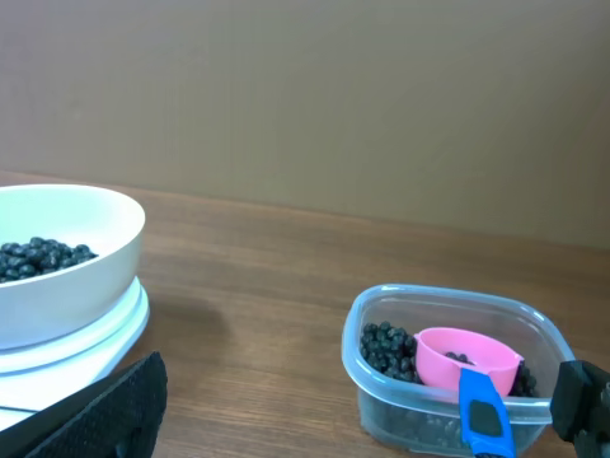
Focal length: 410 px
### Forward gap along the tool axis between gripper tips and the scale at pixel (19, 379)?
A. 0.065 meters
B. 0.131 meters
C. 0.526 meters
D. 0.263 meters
B

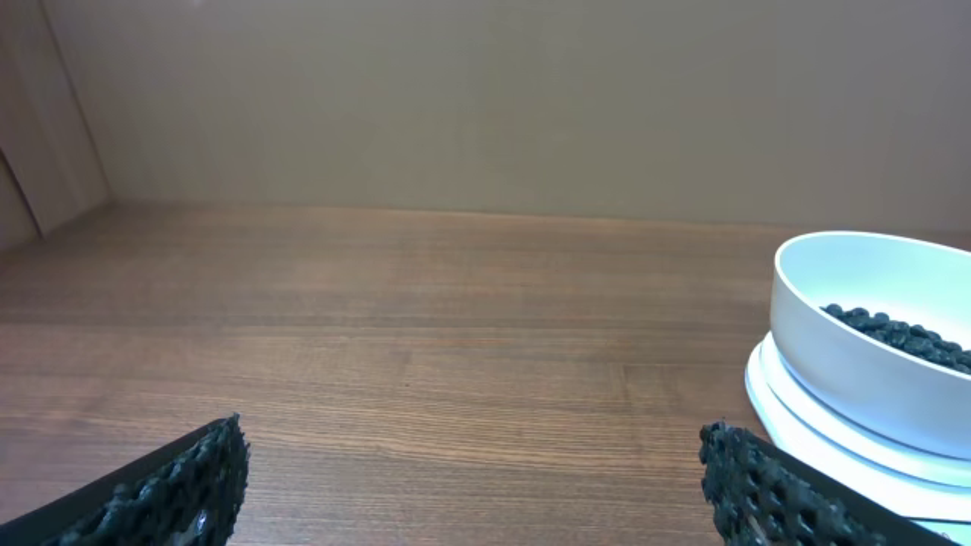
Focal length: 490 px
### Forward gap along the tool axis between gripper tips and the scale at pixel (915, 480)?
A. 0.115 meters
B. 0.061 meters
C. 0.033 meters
A

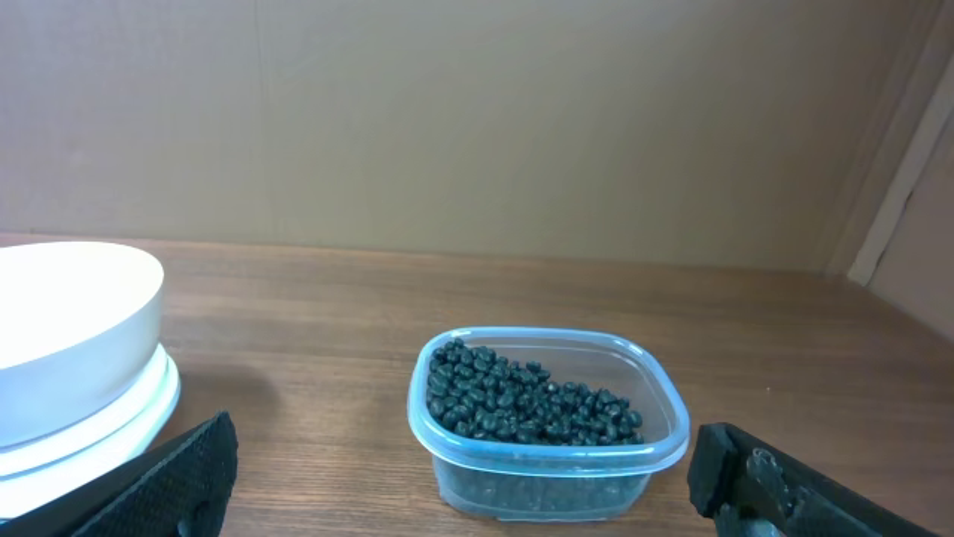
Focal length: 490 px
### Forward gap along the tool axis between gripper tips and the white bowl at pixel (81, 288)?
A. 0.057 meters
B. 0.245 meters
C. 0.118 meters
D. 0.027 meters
B

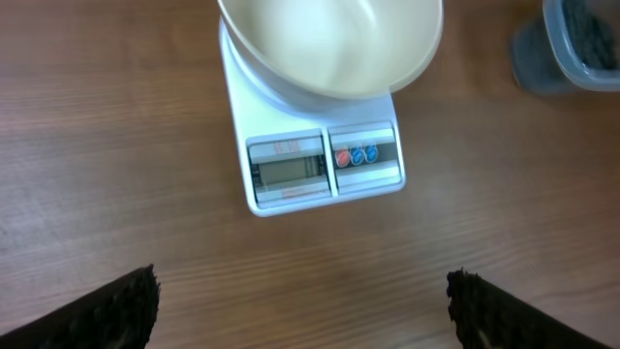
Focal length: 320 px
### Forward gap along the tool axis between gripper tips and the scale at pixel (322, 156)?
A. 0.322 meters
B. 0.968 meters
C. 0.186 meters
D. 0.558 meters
C

